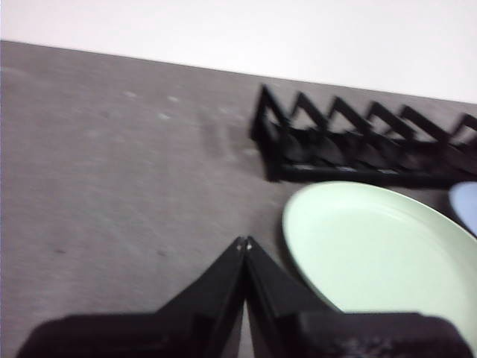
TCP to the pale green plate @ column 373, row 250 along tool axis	6 inches
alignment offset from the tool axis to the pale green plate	Right by 5 inches, down by 4 inches
